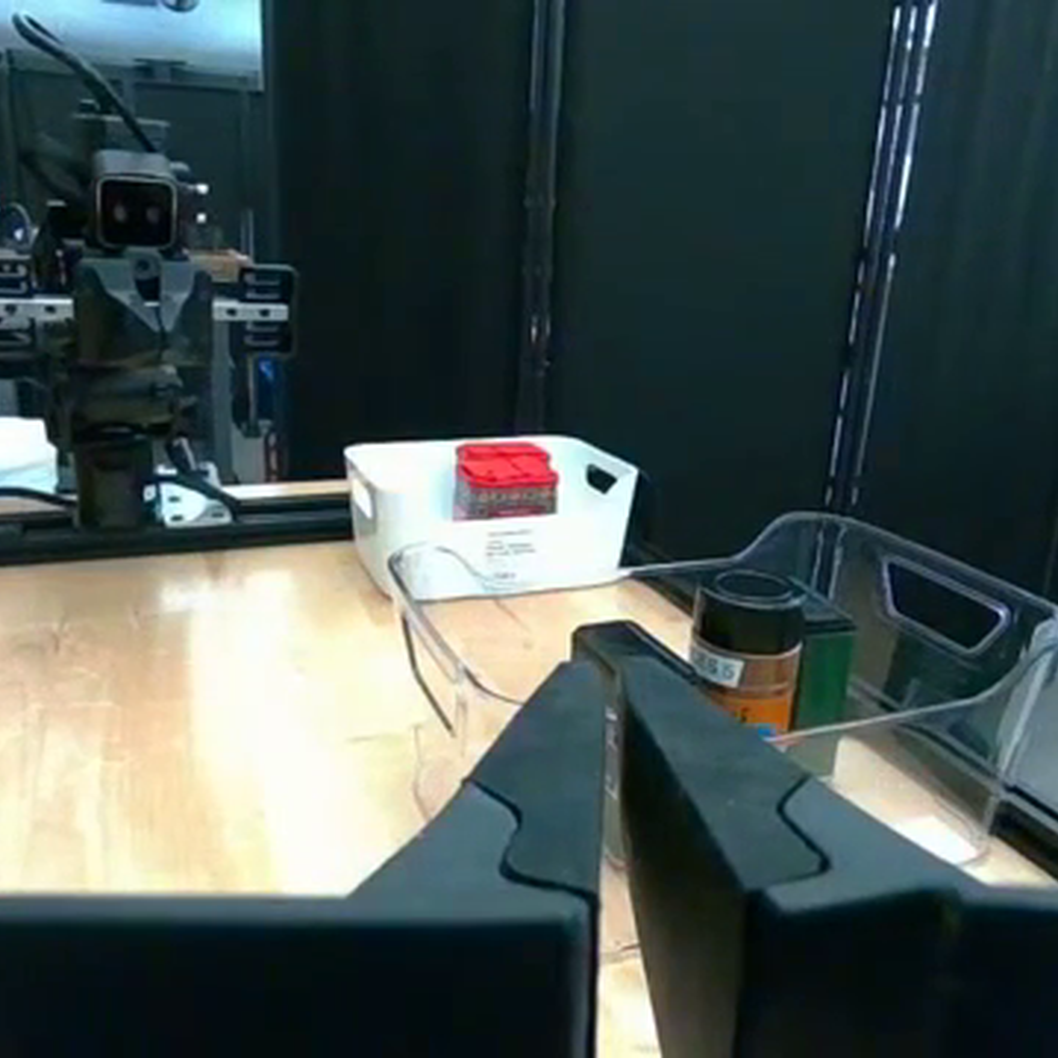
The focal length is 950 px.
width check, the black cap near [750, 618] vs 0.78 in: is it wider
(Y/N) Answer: Y
